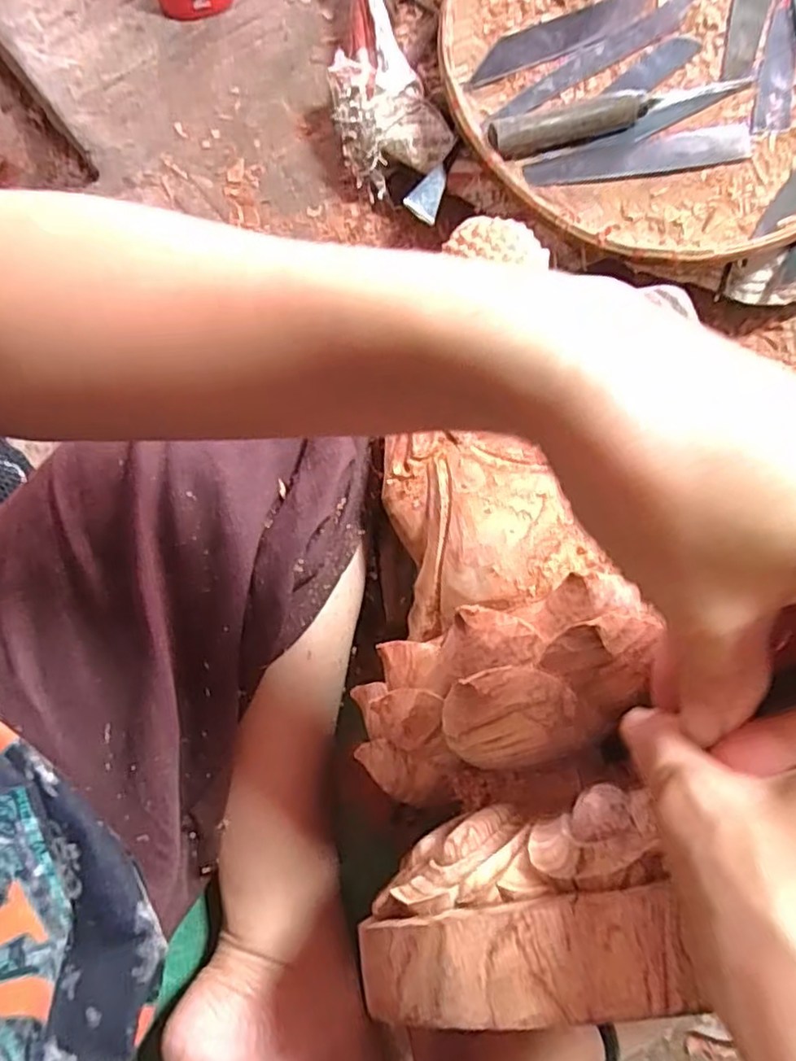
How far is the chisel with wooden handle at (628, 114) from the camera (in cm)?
41.1
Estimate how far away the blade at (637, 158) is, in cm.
41.5
